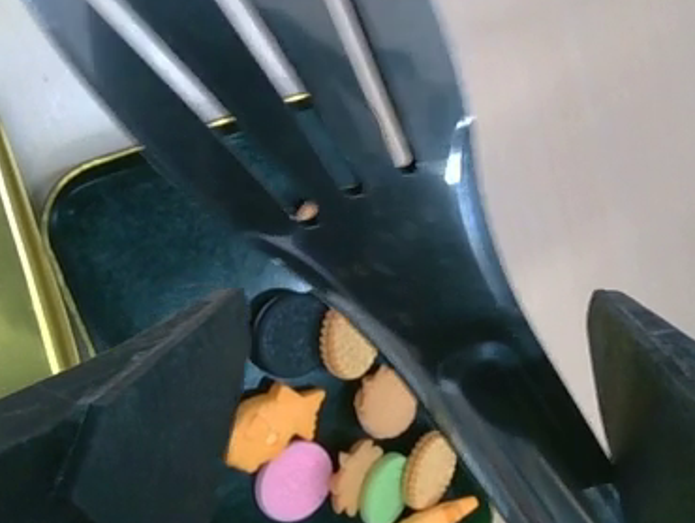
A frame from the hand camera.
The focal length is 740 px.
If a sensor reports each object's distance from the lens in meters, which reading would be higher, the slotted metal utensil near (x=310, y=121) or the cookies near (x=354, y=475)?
the cookies
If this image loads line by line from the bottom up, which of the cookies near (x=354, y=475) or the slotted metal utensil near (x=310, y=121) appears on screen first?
the cookies
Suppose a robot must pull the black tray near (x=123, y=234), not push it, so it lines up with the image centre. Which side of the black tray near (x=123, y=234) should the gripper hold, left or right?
right
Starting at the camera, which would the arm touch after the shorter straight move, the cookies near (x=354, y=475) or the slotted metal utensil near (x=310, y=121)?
the slotted metal utensil
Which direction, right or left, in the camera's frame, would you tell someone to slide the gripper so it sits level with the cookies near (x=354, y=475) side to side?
left
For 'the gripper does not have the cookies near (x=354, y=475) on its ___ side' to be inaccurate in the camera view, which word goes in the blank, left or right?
left
